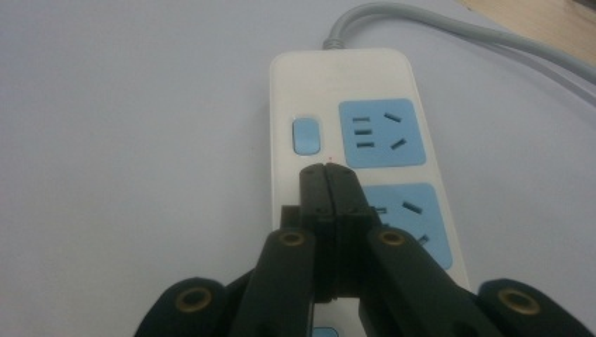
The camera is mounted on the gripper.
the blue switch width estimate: 12 mm
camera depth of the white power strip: 148 mm
